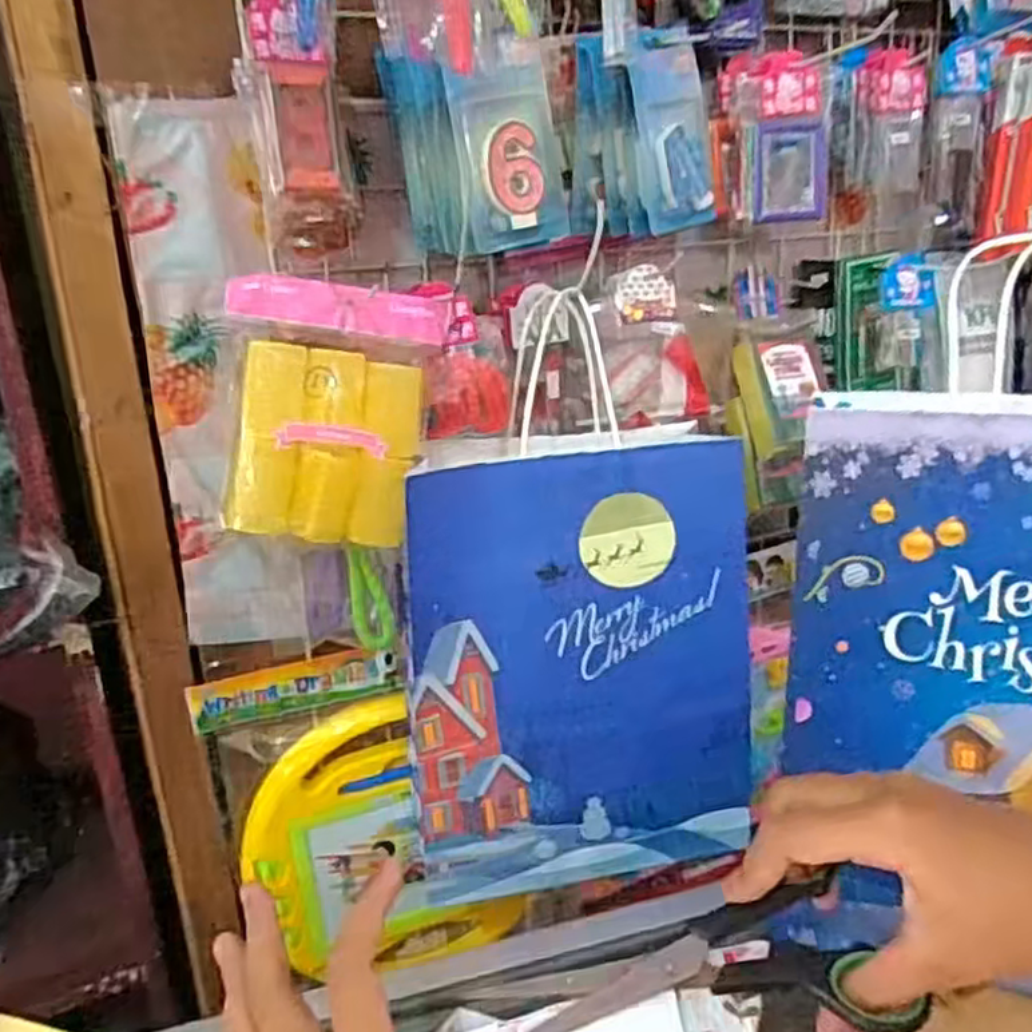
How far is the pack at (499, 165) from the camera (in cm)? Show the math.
Endpoints: (496, 60), (528, 247)
True size ~ 11.9 cm
Size in the image = sqrt((528 - 496)**2 + (247 - 60)**2) = 190 px
Focal length ~ 890 px
Depth = focal length * true size / size in the image = 890 * 11.9 / 190 = 55.7 cm
